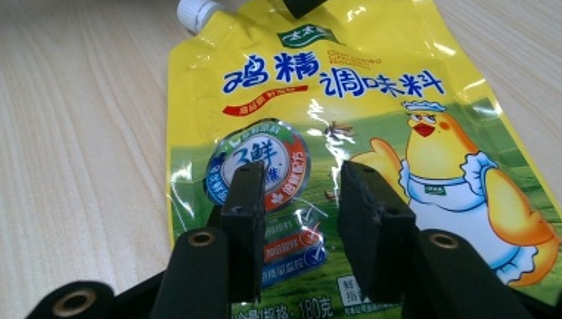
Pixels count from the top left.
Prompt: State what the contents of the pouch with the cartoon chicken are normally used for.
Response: They are normally used to season food when cooking.

Prompt: What depth does the camera see the point located at 196,11 at? Report lengths in cm.
Response: around 17.3 cm

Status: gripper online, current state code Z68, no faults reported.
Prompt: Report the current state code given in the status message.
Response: Z68

Prompt: Compute the depth of the spot at pixel 419,313 in camera coordinates. Report lengths in cm.
Response: around 6.2 cm

Prompt: Which one's further back, the spot at pixel 432,46 or the spot at pixel 537,180?
Response: the spot at pixel 432,46

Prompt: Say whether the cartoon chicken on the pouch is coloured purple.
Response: No, it is yellow-orange.

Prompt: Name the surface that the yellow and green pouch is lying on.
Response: A light wood-grain tabletop

